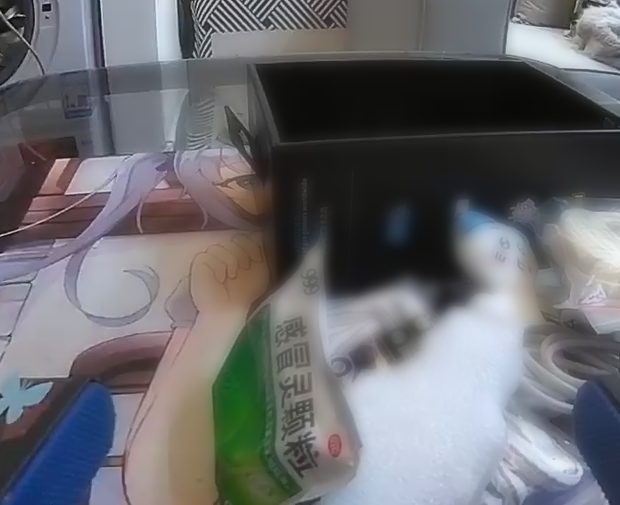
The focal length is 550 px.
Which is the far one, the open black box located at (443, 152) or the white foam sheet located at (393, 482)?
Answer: open black box
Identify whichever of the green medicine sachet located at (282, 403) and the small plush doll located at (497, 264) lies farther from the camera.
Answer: small plush doll
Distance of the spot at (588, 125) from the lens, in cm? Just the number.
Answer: 26.0
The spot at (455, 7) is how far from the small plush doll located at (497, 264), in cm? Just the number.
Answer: 86.5
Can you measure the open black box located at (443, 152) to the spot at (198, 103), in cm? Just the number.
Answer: 31.3
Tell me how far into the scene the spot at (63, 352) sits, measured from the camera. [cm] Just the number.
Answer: 20.9
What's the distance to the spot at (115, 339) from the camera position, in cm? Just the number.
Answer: 21.7
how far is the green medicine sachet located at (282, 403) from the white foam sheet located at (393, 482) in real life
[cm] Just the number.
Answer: 3.6
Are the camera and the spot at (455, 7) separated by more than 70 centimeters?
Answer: yes
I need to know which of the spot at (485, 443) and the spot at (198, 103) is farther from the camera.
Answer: spot at (198, 103)
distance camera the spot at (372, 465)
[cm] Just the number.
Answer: 11.6
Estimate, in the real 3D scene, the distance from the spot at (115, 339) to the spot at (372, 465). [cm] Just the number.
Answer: 13.9
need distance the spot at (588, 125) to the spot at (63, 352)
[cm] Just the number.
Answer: 27.7
